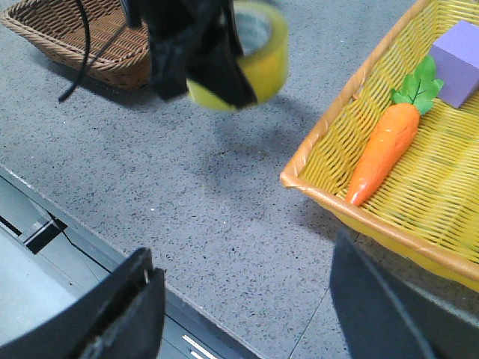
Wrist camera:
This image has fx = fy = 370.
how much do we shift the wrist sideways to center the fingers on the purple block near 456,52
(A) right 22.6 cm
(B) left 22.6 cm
A

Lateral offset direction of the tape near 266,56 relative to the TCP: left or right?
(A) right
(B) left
A

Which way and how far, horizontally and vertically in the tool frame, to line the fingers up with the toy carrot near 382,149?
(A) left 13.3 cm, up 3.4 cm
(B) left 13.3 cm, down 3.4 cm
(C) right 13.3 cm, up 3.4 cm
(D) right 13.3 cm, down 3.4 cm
D

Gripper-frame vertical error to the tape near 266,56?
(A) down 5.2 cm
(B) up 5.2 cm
B

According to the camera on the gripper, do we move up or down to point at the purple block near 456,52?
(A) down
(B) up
B

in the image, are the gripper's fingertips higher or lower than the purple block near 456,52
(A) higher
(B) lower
B

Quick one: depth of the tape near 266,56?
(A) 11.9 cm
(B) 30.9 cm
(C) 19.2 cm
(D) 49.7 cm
B

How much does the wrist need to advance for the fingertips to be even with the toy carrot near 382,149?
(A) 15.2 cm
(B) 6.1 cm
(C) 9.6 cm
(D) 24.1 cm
D

